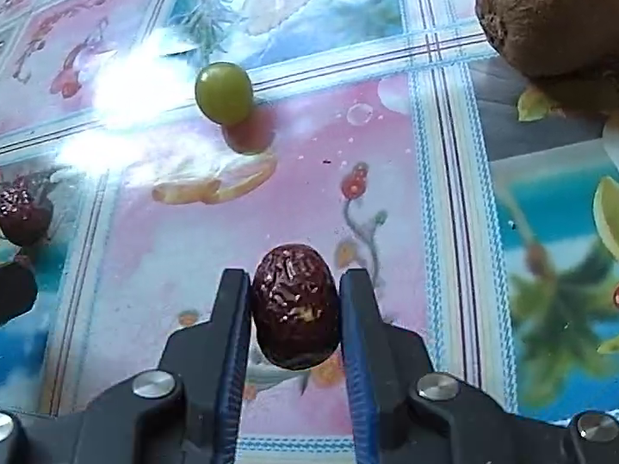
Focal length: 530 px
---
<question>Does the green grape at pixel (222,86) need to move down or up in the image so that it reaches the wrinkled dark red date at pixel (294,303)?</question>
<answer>Down.</answer>
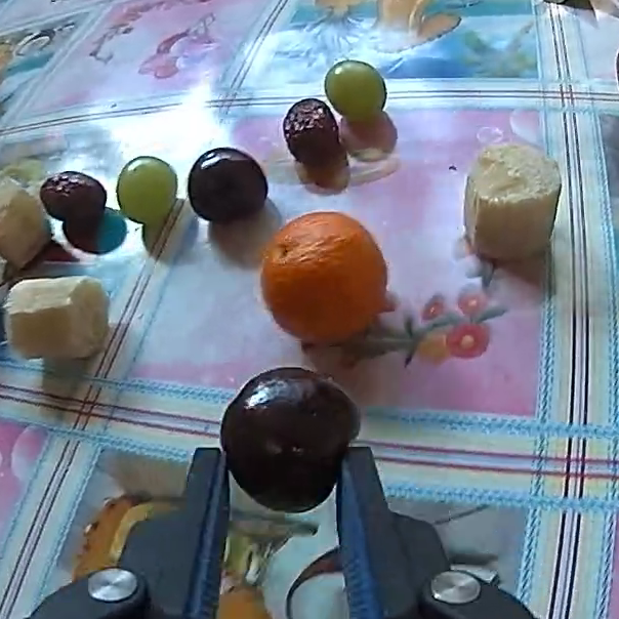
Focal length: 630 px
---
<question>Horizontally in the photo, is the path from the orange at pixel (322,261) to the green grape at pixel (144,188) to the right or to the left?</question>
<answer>Left.</answer>
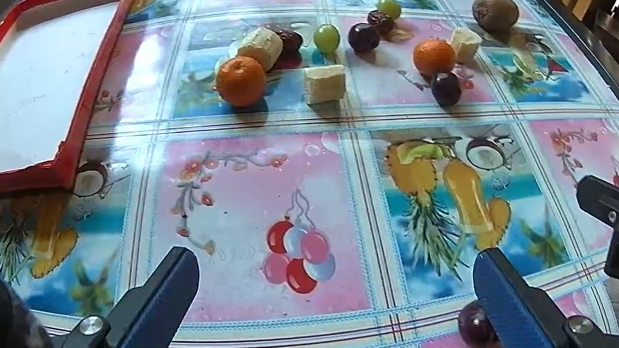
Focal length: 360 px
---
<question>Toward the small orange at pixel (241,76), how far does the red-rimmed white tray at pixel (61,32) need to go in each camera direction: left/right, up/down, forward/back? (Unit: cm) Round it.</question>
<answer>25 cm right, 9 cm down, 7 cm back.</answer>
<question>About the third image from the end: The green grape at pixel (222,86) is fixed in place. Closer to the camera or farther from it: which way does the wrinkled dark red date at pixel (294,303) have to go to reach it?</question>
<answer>Farther.</answer>
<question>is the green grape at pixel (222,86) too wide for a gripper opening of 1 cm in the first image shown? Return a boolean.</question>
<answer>True</answer>
